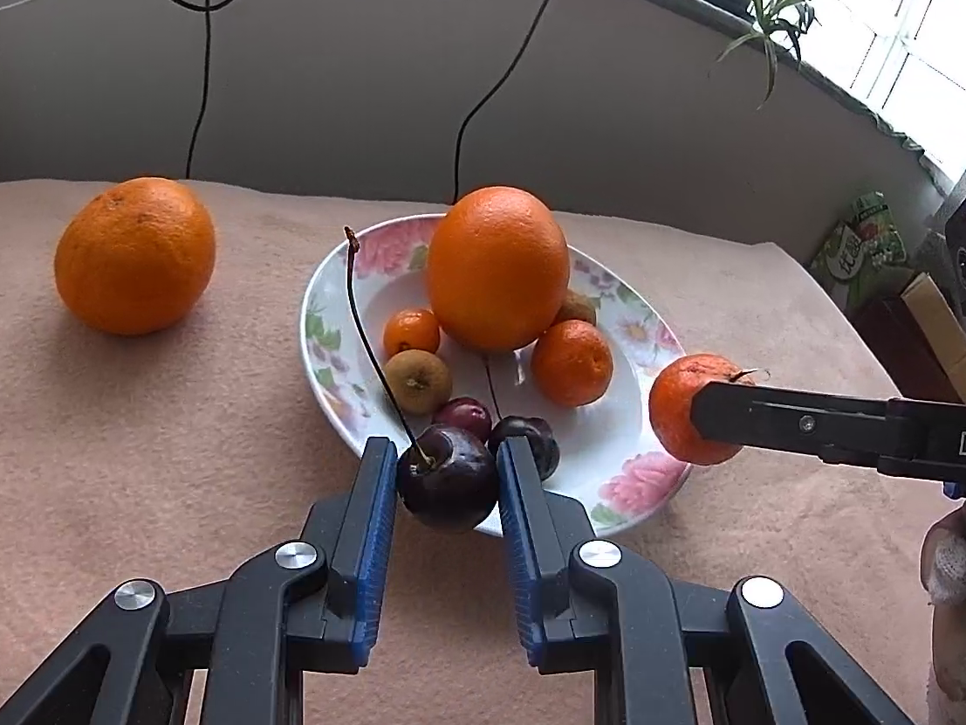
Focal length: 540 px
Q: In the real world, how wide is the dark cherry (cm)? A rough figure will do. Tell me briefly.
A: Probably around 2 cm.
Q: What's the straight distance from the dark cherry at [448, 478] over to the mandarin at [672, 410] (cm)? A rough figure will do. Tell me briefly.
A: Just about 9 cm.
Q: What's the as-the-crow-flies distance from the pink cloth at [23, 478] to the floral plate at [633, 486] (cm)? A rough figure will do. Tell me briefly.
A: Roughly 23 cm.
